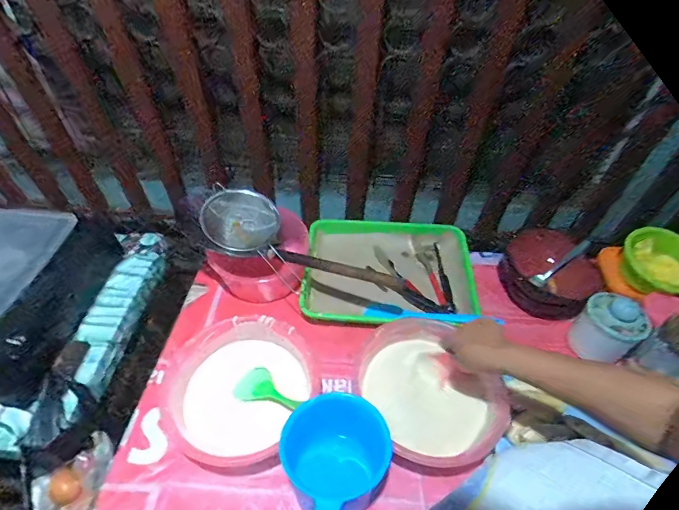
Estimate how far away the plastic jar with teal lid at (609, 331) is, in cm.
69.0
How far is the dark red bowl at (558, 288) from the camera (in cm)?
78.3
